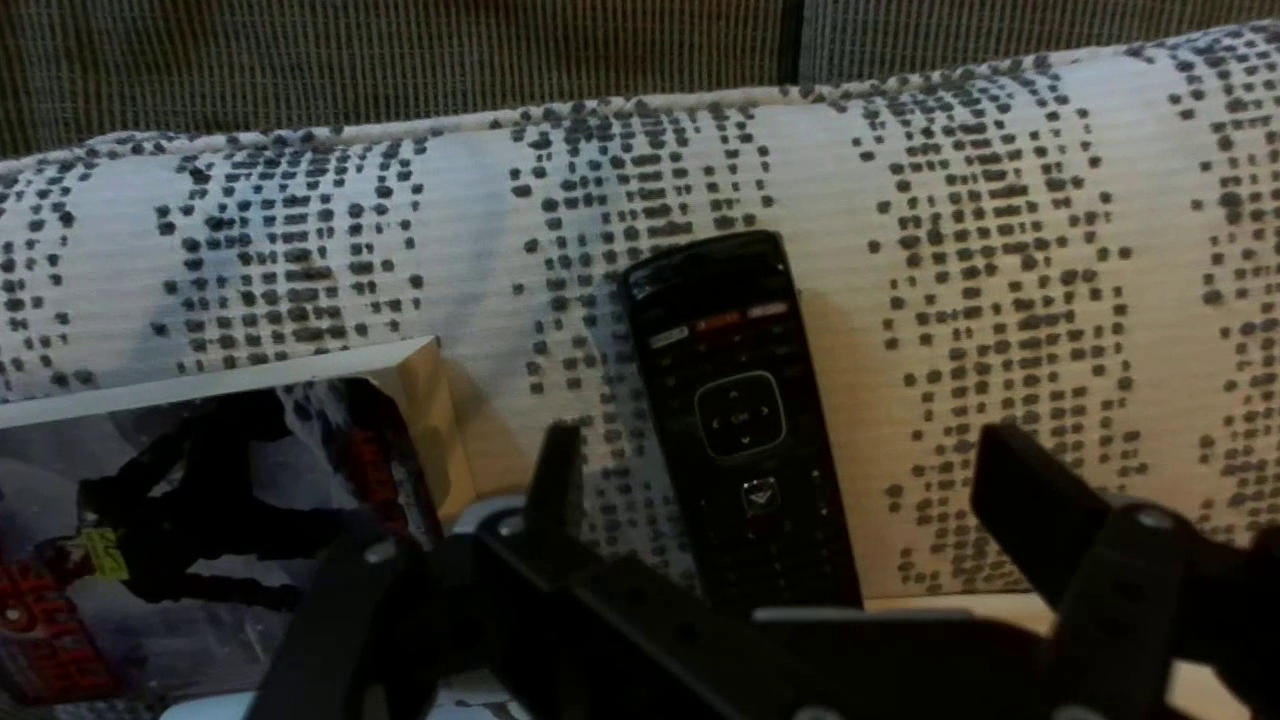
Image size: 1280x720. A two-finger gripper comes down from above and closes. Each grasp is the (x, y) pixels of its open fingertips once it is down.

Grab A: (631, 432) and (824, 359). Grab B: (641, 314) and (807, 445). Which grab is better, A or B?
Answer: A

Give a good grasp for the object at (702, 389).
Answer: [[622, 441], [838, 374]]

